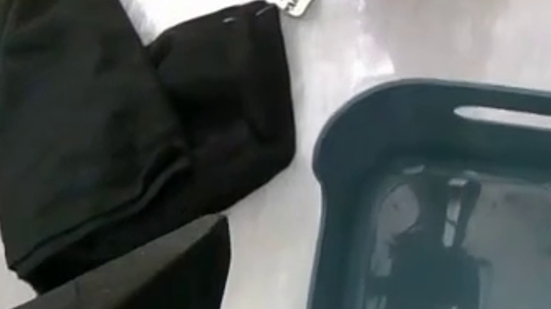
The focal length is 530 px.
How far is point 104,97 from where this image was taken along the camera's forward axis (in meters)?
0.350

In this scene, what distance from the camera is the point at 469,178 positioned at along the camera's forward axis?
326 millimetres

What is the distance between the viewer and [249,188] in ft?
1.143

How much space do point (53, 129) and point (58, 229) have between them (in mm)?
64

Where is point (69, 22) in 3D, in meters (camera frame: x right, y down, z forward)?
(-0.133, -0.088, 0.381)

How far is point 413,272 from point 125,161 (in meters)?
0.185

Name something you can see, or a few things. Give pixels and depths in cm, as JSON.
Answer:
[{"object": "blue bin", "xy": [530, 130], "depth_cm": 26.8}]

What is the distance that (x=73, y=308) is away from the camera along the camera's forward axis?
7.2 centimetres

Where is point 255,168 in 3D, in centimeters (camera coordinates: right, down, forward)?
(-1.1, 0.9, 34.4)

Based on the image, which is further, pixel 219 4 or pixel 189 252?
pixel 219 4

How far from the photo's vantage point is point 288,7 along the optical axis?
0.374 metres

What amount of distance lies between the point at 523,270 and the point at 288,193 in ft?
0.519

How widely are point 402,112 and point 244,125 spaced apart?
0.122 metres

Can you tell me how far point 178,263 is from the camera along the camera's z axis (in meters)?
0.087

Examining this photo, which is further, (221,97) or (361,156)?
(221,97)

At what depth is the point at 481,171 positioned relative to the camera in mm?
323

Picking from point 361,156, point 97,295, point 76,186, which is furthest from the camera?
point 76,186

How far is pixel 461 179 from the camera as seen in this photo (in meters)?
0.327
